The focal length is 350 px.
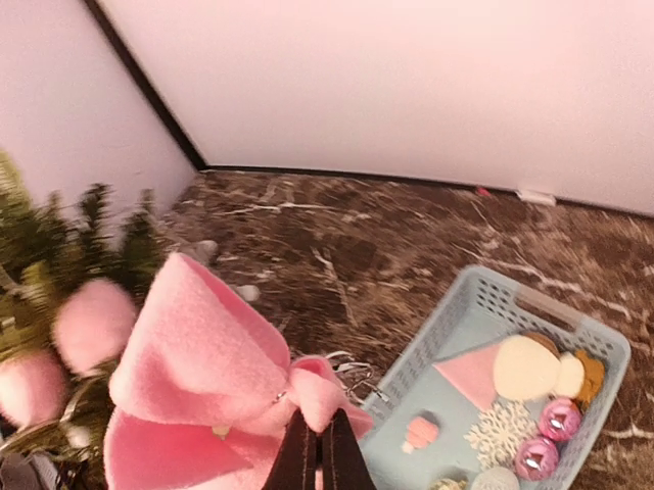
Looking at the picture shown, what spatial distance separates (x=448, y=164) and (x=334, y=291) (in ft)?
0.95

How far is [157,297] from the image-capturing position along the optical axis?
8.2 cm

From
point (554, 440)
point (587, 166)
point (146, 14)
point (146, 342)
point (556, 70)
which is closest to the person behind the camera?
point (146, 342)

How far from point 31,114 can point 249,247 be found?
22.24 inches

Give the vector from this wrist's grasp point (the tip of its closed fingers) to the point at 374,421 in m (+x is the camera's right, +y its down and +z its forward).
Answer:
(0.061, 0.138, 0.250)

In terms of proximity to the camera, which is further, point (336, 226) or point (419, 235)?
point (336, 226)

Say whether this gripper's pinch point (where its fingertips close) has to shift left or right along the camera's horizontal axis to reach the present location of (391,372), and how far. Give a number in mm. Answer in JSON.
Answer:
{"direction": "right", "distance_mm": 73}

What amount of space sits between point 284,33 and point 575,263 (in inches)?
22.09

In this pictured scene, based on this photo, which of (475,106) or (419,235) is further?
(419,235)

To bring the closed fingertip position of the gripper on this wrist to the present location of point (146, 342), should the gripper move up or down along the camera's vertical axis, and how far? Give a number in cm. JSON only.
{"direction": "up", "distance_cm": 2.6}

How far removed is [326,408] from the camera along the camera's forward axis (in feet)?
0.27

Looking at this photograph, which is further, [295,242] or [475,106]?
[295,242]

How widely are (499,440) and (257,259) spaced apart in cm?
47.0

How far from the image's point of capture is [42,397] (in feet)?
0.54

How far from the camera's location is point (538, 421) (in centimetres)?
29.8

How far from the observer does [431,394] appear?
1.206ft

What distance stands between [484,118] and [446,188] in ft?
0.47

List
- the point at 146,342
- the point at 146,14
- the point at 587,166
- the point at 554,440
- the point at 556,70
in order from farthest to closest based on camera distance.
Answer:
the point at 146,14 → the point at 587,166 → the point at 556,70 → the point at 554,440 → the point at 146,342

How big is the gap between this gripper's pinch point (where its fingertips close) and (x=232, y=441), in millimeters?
29

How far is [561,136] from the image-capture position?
0.41 m

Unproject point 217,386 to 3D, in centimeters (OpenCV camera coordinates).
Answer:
(-2.8, 3.9, 8.9)

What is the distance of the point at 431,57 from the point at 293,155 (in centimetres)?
39.2

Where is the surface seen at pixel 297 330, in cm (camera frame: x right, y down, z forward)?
(-2.8, 12.1, 49.3)

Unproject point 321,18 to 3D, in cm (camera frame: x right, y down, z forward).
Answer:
(0.6, -33.8, 44.7)

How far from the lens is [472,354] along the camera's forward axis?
37.2 centimetres

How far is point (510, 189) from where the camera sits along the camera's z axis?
52.8 cm

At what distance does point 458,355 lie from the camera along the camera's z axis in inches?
15.08
